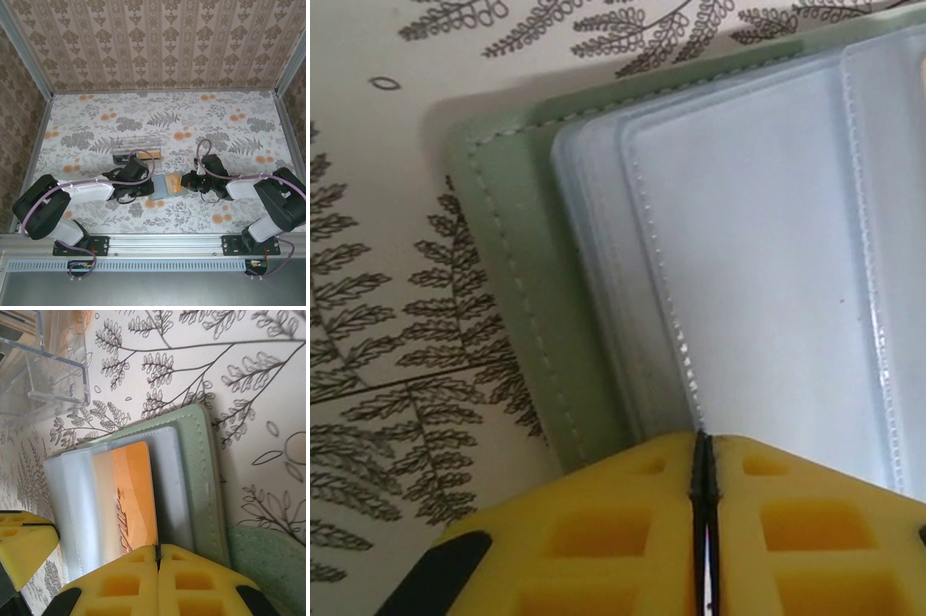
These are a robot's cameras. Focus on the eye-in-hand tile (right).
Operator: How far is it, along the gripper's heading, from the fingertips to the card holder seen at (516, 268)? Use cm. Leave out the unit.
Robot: 0.6
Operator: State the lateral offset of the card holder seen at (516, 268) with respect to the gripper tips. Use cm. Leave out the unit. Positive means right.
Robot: -2.6
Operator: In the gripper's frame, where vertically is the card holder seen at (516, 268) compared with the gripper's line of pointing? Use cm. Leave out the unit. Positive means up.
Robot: 3.0
